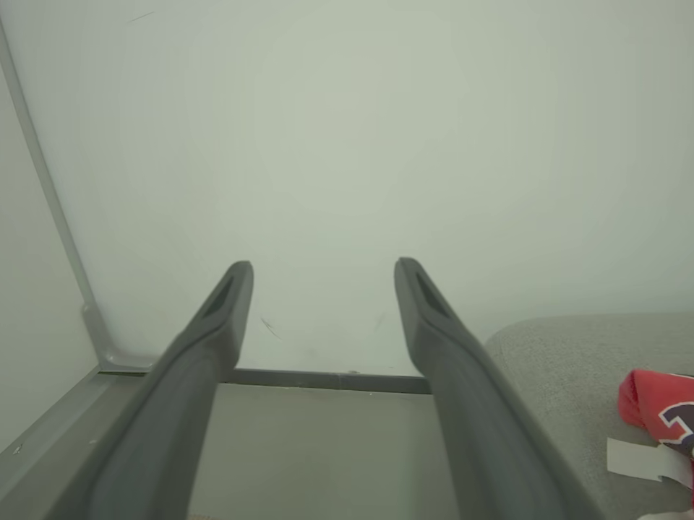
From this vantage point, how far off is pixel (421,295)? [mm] It's 94 mm away.
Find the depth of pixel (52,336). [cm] Roughly 75.8 cm from the viewpoint.
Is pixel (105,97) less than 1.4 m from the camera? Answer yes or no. yes
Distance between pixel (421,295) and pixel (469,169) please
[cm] About 60.9 cm, straight-line.
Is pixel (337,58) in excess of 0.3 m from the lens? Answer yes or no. yes
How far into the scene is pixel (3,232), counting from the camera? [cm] Roughly 68.0 cm.
